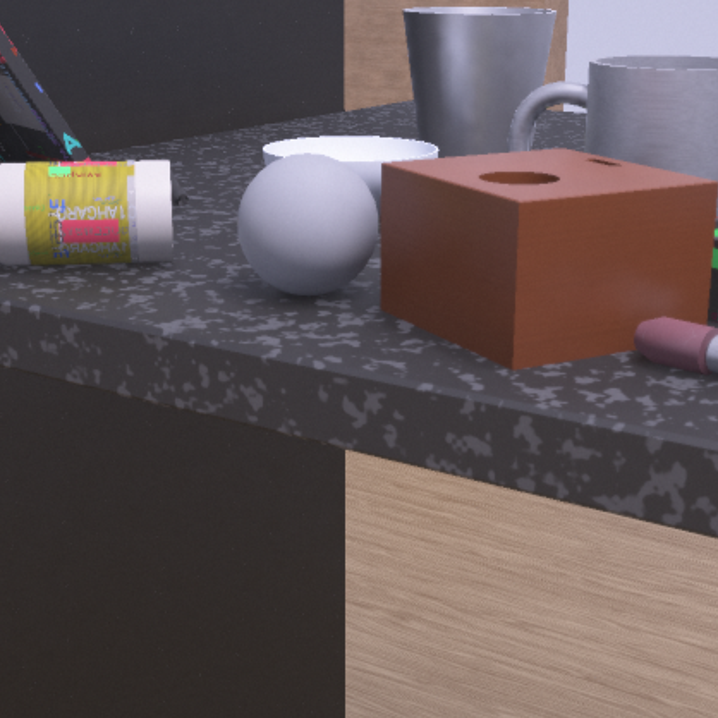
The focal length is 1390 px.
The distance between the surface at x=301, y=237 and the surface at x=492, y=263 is 93 mm.
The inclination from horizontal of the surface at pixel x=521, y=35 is 82 deg.
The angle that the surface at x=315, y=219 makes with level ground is 75 deg.
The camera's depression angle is 17 deg.
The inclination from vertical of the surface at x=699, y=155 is 0 deg.
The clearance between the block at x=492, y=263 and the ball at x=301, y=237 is 10 mm.
